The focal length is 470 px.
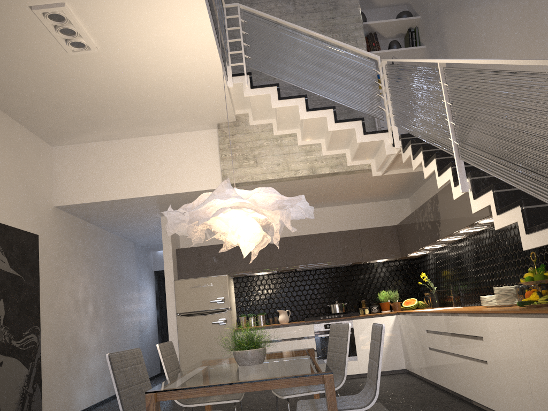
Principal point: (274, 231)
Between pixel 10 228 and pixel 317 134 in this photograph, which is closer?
pixel 10 228

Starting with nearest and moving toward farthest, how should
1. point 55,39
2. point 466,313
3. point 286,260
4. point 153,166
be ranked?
point 55,39, point 466,313, point 153,166, point 286,260

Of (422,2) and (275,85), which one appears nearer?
(275,85)

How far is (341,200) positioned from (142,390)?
17.0ft

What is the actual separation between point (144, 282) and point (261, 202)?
7.19 m

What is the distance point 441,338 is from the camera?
17.0 feet

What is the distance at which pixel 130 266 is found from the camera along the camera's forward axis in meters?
9.10

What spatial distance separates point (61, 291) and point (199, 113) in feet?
9.55

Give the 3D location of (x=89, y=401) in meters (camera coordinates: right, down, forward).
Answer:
(-2.58, 2.37, 6.61)

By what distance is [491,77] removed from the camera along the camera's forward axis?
2737mm

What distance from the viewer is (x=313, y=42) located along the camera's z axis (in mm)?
5323

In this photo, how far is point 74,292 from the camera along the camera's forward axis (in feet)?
21.4

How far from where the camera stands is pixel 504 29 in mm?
4338

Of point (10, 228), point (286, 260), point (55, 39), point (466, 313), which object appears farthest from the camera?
point (286, 260)

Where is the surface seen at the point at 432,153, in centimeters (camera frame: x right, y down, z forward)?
(140, -69, 421)

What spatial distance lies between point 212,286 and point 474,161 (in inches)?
189

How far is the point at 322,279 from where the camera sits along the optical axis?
7.80 meters

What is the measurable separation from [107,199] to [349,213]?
3890 millimetres

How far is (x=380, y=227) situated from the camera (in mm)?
7580

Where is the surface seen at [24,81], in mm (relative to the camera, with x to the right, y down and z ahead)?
(-2446, -1478, 4653)

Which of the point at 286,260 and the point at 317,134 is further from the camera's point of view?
the point at 286,260

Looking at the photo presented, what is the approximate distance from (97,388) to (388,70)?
583cm

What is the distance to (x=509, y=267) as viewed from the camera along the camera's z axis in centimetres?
471
